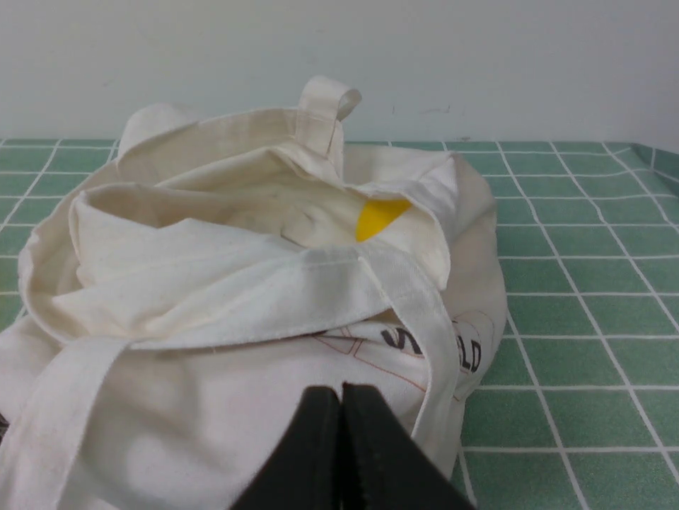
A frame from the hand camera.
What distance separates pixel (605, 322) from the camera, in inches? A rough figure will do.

17 in

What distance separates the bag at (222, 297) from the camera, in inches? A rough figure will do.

10 in

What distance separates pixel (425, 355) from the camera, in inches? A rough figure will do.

10 in

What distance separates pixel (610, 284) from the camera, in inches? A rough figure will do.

18 in

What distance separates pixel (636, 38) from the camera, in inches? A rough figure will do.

23 in

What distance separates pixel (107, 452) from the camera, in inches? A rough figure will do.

9 in

